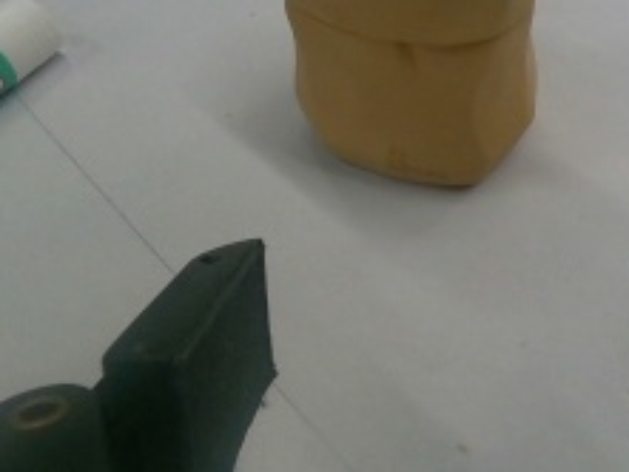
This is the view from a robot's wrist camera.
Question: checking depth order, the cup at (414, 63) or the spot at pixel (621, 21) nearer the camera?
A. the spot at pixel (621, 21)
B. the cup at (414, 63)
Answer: B. the cup at (414, 63)

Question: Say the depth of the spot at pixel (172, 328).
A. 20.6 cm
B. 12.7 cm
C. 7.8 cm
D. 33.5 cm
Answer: C. 7.8 cm

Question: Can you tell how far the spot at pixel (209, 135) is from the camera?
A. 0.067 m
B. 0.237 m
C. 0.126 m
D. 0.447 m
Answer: B. 0.237 m

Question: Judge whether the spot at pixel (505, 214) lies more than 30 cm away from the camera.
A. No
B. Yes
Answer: A. No

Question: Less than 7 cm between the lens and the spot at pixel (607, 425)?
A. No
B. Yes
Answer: A. No

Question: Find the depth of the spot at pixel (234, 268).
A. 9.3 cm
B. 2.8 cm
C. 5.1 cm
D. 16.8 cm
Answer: A. 9.3 cm

